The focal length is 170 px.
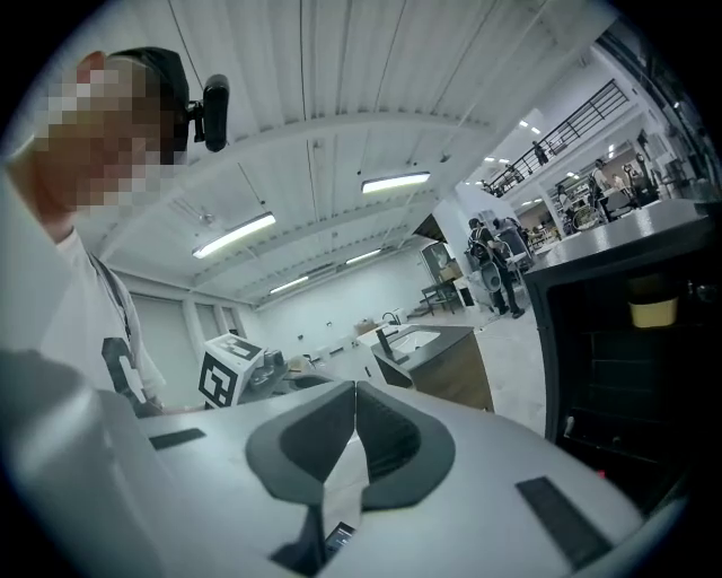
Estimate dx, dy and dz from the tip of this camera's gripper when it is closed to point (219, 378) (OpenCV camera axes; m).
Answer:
(-0.149, 0.041, 0.043)

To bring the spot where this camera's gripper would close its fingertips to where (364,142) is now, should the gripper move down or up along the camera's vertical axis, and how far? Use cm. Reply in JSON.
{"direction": "up", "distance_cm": 191.5}

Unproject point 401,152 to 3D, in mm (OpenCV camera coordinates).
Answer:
(625, -2057, 2010)

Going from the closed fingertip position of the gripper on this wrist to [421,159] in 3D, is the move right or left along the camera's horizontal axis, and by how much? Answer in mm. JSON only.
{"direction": "right", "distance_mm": 1038}

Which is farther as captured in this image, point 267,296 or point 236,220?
point 267,296

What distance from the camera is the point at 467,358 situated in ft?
2.823

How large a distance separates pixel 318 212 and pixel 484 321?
135.63 inches

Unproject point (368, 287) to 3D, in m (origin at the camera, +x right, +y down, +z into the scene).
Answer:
(0.303, -0.227, 4.883)

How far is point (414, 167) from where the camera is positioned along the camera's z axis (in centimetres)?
241.5

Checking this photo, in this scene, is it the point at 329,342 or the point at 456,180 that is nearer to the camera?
the point at 456,180

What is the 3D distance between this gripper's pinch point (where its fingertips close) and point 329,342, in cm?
479.9

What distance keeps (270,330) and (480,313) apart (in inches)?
211.67

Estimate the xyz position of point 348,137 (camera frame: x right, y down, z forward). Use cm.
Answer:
(-11.0, -179.1, 152.5)

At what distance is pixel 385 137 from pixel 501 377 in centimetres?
294.4

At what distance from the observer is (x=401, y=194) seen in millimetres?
3138

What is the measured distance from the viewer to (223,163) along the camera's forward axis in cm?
116.1

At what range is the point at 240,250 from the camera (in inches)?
108.16

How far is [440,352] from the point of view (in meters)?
0.831

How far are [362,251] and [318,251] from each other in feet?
3.953

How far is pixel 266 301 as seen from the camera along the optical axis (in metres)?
4.794

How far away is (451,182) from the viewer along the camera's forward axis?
311.8cm

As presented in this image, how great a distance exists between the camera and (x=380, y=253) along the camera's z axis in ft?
16.328

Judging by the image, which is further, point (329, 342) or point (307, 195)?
point (329, 342)

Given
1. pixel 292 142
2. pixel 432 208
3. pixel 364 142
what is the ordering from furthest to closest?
1. pixel 432 208
2. pixel 364 142
3. pixel 292 142

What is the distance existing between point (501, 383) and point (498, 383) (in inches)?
1.26

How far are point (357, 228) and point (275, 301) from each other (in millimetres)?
3150

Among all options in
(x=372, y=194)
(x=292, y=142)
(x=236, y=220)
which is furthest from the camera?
(x=372, y=194)
